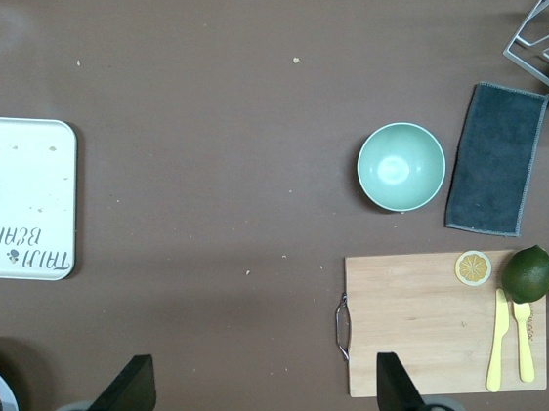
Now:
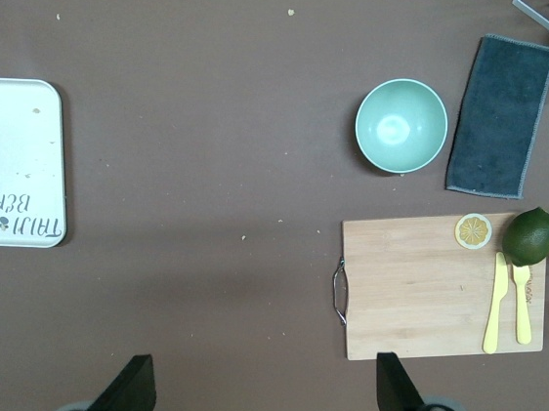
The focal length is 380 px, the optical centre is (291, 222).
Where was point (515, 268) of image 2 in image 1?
[515, 305]
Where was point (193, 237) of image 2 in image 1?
[199, 272]
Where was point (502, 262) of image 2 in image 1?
[502, 298]
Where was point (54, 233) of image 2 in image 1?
[62, 266]
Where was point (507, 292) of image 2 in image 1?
[508, 329]
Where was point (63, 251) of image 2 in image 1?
[70, 283]
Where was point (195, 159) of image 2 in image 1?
[203, 196]
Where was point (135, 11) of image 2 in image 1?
[150, 58]
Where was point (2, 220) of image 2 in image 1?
[12, 252]
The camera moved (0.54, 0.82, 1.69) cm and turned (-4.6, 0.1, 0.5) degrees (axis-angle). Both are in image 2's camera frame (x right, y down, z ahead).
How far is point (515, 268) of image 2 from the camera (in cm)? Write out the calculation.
Same point in image 1: (515, 305)
Lens distortion: small
With the camera's turn undone = (515, 305) rotated by (4.6, -0.1, -0.5) degrees = (512, 272)
Disparity in y = 272 - 268 = 4 px, too small to triangulate
Estimated depth ≈ 60.2 cm
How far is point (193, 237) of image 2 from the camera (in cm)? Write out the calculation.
Same point in image 1: (199, 272)
Lens distortion: small
With the camera's turn undone = (199, 272) rotated by (4.6, -0.1, -0.5) degrees = (199, 242)
Disparity in x = 199 - 193 = 6 px, too small to triangulate
Estimated depth ≈ 62.1 cm
